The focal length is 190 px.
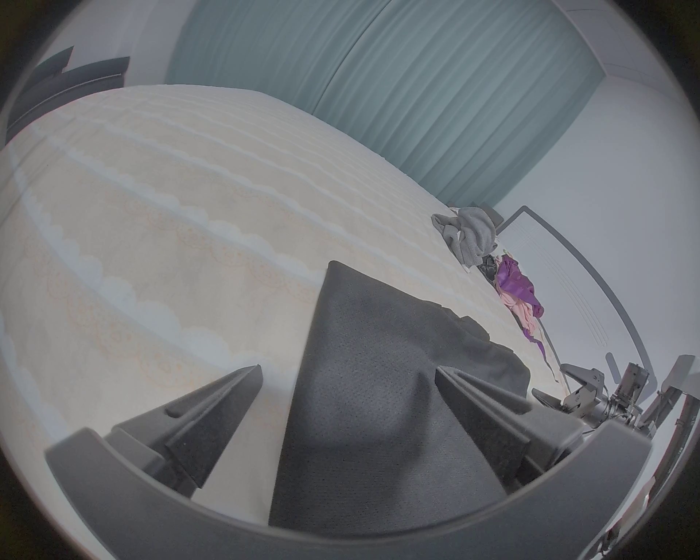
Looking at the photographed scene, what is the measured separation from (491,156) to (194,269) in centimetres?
190.1

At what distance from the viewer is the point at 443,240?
0.442 meters

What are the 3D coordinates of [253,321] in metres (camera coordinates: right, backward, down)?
(-0.052, -0.096, 0.022)

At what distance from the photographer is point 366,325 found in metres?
0.122

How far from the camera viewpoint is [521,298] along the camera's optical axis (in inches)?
17.69

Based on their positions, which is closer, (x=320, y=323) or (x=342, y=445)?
(x=342, y=445)

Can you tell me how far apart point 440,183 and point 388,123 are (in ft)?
2.088

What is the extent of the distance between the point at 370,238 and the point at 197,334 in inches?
7.75

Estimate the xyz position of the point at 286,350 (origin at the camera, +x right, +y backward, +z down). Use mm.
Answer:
(-34, -96, 38)

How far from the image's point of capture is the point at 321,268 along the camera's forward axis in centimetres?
15.0

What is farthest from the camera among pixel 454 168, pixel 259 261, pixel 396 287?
pixel 454 168

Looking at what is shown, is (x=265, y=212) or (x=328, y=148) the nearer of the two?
(x=265, y=212)

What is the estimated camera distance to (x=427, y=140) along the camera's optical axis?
1.154 meters

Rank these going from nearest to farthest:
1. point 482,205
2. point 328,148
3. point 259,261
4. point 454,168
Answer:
point 259,261 < point 328,148 < point 454,168 < point 482,205

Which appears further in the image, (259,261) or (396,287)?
(396,287)

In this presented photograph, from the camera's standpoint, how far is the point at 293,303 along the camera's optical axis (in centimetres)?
11.7

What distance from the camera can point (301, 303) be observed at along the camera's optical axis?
120 mm

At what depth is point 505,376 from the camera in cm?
17.5

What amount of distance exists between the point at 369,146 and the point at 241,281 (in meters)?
1.539

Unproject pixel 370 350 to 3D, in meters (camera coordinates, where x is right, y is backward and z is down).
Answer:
(0.013, -0.112, 0.043)

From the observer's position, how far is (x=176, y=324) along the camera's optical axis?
0.071m

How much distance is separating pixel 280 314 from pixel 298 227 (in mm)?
89

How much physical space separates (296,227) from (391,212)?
0.760ft
